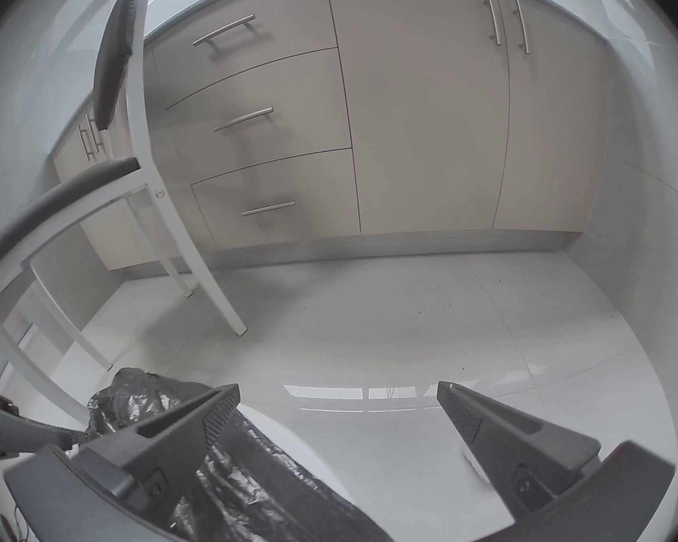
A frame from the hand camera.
### Hey, which is nearer the camera, the spot at 293,127 or the spot at 353,271? Format: JSON
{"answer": "spot at 293,127"}

### Hey, which is nearer the camera, the spot at 263,126 or the spot at 212,215? Format: JSON
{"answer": "spot at 263,126"}

### Hey, which is nearer the camera, the spot at 492,438 or the spot at 279,382? Format: JSON
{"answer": "spot at 492,438"}

